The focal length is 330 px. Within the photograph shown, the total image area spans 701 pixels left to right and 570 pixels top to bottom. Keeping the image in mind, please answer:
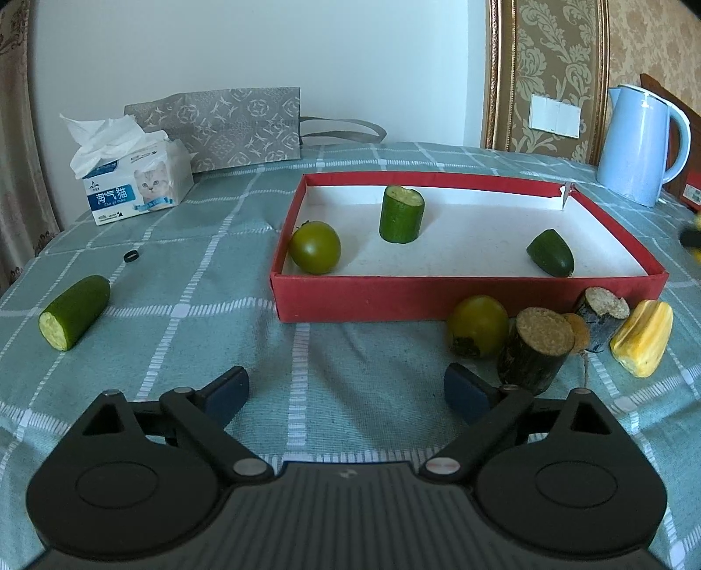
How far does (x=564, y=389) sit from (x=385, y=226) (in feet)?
0.60

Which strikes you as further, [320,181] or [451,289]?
[320,181]

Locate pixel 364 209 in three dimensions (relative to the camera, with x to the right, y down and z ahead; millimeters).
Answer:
(16, -82, 319)

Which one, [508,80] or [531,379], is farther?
[508,80]

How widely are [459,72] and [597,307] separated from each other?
0.75 m

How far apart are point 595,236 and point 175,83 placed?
88.9 centimetres

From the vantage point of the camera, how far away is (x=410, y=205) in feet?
0.80

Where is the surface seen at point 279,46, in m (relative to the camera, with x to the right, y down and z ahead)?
(-0.161, -0.569, 0.590)

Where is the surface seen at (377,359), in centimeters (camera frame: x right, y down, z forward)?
(1.5, 3.6, 17.2)

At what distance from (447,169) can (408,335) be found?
0.36 m

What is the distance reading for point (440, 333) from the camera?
18.6cm

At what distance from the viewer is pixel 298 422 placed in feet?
0.46

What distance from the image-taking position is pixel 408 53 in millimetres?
621

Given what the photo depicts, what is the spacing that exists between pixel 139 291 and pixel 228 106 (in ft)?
1.10

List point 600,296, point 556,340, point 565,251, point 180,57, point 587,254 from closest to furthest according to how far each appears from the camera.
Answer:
1. point 556,340
2. point 600,296
3. point 565,251
4. point 587,254
5. point 180,57

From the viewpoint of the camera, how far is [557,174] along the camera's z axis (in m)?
0.49

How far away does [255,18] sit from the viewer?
538 mm

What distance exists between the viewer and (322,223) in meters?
0.22

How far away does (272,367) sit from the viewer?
16.7 centimetres

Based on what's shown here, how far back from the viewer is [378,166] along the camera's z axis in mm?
449

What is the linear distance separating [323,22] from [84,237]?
666mm

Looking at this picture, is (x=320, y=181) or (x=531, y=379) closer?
(x=531, y=379)

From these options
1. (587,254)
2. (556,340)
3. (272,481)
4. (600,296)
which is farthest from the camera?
(587,254)
